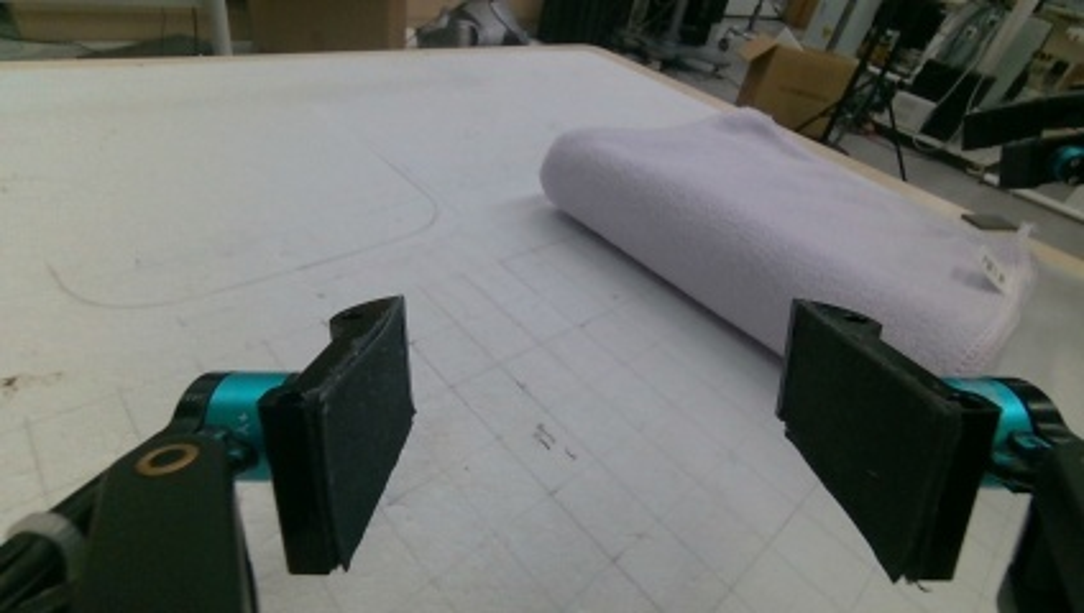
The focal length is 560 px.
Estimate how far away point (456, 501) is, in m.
0.15
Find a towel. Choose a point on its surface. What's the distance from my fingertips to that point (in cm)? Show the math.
Where the fingertips would meet: pixel (589, 343), depth ≈ 11.4 cm
Towel: pixel (747, 218), depth ≈ 21.6 cm
Ahead = object depth - fingertip depth = 21.6 - 11.4 = 10.2 cm
Right of the fingertips ≈ 7.1 cm
Down from the fingertips ≈ -4.2 cm
Distance = sqrt(ahead^2 + right^2 + down^2) = sqrt(10.2^2 + 7.1^2 + (-4.2)^2) = 13.1 cm
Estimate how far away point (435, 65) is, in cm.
43.4
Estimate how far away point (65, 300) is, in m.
0.18
